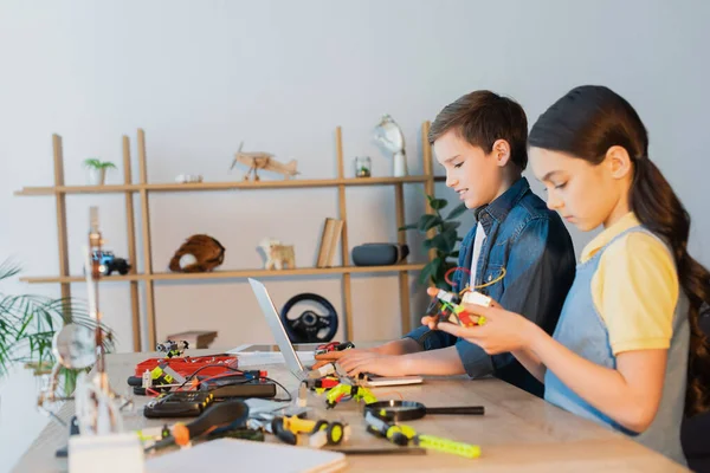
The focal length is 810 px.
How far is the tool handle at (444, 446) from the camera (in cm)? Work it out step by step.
Edge pixels: (415, 439), (481, 453)
True size ≈ 9.0 cm
Size in the image = √((481 − 415)² + (453 − 439)²) = 67 px
Depth = focal length × true size / size in the image = 810 × 9.0 / 67 = 108.8 cm
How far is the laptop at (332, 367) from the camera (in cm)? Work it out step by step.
Edge pixels: (248, 279), (422, 382)
True size ≈ 44.2 cm
Size in the image = √((422 − 248)² + (382 − 279)²) = 202 px
Depth = focal length × true size / size in the image = 810 × 44.2 / 202 = 177.2 cm
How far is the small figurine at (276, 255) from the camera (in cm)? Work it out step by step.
Edge pixels: (259, 252), (295, 252)
True size ≈ 18.3 cm
Size in the image = 295 − 259 = 36 px
Depth = focal length × true size / size in the image = 810 × 18.3 / 36 = 411.8 cm
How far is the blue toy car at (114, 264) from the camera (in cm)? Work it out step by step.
Edge pixels: (93, 260), (127, 260)
True size ≈ 16.7 cm
Size in the image = 127 − 93 = 34 px
Depth = focal length × true size / size in the image = 810 × 16.7 / 34 = 397.9 cm
